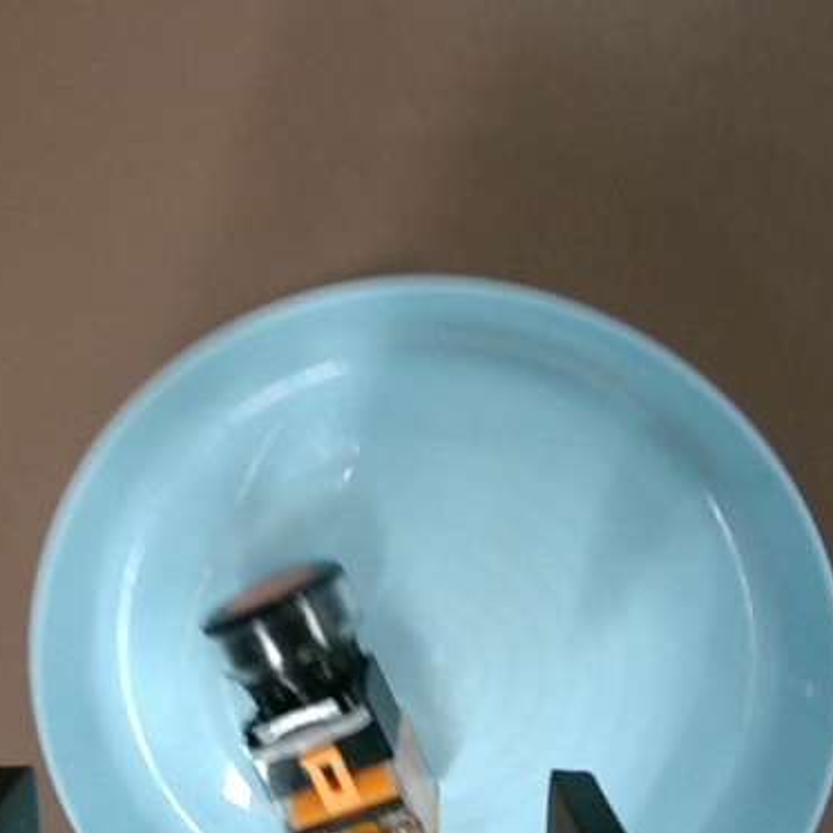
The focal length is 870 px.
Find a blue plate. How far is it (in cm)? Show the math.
Pixel: (577, 548)
Edge pixels: (60, 797), (796, 491)
Apparent size = √((796 - 60)² + (797 - 491)²) = 797 px
True size ≈ 18.5 cm
Depth = focal length · true size / apparent size = 870 · 18.5 / 797 = 20.2 cm
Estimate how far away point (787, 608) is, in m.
0.192
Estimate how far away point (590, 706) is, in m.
0.209
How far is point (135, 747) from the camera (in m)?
0.219
